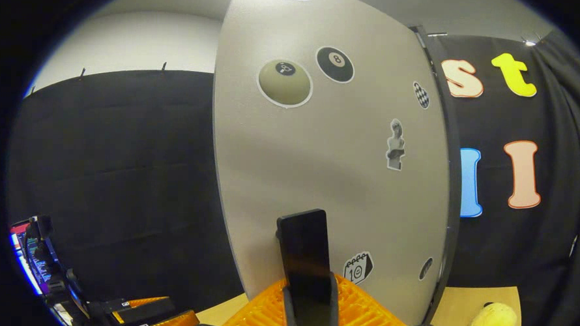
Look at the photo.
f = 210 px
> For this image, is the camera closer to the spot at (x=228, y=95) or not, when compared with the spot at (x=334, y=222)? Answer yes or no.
yes
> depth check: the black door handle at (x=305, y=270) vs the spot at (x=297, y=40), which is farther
spot at (x=297, y=40)
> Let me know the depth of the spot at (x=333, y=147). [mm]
162
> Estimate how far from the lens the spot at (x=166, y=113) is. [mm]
755
